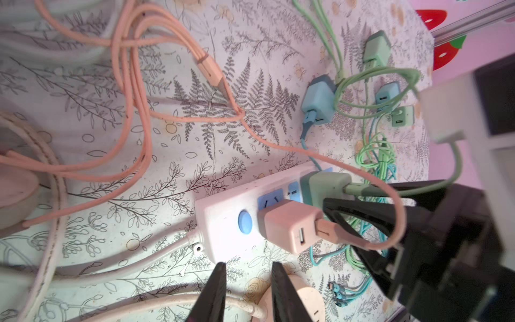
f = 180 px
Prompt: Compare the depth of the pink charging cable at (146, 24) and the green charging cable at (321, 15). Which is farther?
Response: the green charging cable

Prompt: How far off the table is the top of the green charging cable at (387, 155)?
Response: about 0.042m

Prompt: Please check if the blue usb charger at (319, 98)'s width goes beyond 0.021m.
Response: yes

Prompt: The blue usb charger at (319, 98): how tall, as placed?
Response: about 0.027m

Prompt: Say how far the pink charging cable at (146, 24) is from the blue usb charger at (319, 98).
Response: about 0.188m

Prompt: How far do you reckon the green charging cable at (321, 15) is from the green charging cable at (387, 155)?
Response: about 0.232m

